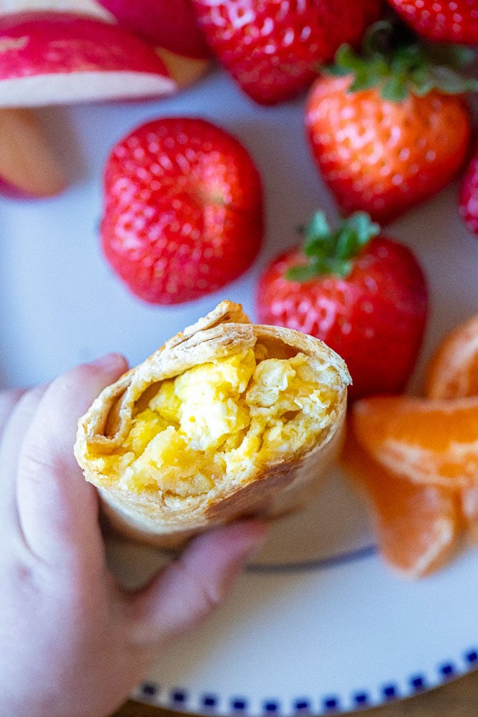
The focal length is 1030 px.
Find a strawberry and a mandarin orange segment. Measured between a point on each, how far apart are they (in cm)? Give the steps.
Strawberry: at (351, 300), depth ~ 24.1 cm
Mandarin orange segment: at (404, 514), depth ~ 25.7 cm
Gap across the image ~ 5.5 cm
Depth gap = 25.7 - 24.1 = 1.6 cm
Distance = sqrt(gap across the image**2 + depth gap**2) = sqrt(5.5**2 + 1.6**2) = 5.7 cm
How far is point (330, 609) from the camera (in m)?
0.26
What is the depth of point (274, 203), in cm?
27.4
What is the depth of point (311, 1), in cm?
23.5
